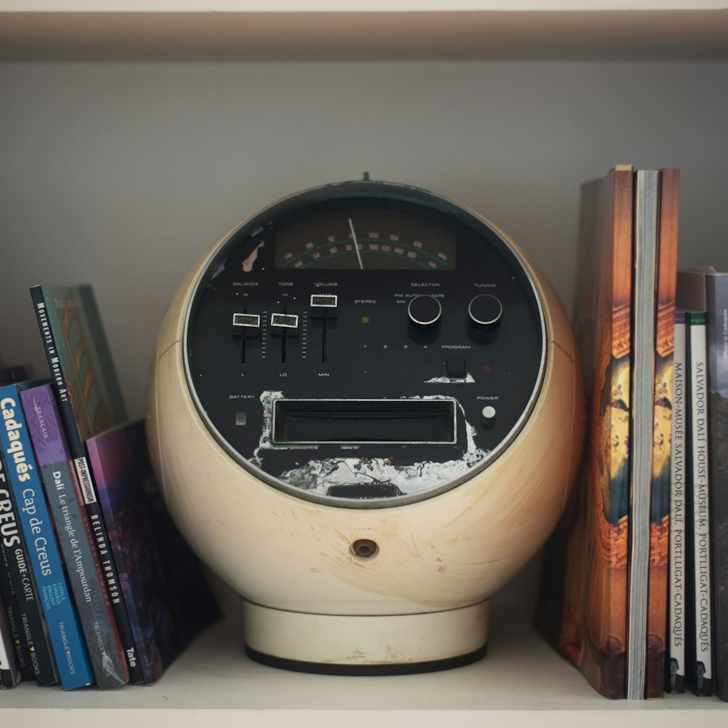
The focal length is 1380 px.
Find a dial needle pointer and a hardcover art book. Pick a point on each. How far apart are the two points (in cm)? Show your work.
Dial needle pointer: at (356, 244), depth ≈ 87.3 cm
Hardcover art book: at (619, 440), depth ≈ 78.8 cm
Offset across the image ≈ 19.2 cm
Depth offset = 87.3 - 78.8 = 8.5 cm
Total distance = √(offset across the image² + depth offset²) = √(19.2² + 8.5²) = 21.0 cm
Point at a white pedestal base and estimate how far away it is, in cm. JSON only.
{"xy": [365, 639], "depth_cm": 82.1}
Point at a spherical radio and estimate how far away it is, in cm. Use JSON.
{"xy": [366, 423], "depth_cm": 81.9}
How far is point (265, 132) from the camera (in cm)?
102.3
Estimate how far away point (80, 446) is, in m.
0.81
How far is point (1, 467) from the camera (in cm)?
80.1
